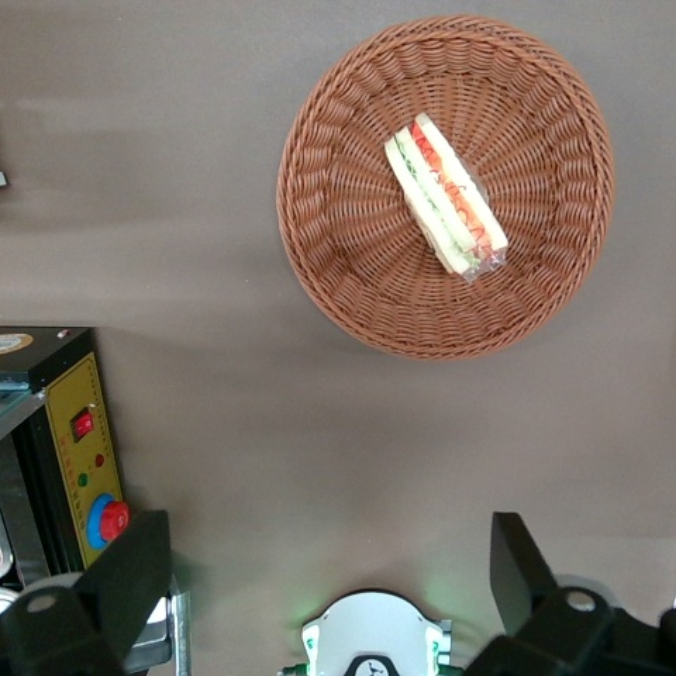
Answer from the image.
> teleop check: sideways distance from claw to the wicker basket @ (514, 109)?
Should be 139mm to the right.
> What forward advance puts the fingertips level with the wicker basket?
That'd be 361mm.
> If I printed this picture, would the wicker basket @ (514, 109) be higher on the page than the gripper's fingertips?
Yes.
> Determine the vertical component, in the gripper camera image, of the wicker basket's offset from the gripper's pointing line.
Shift 207mm up to line up.
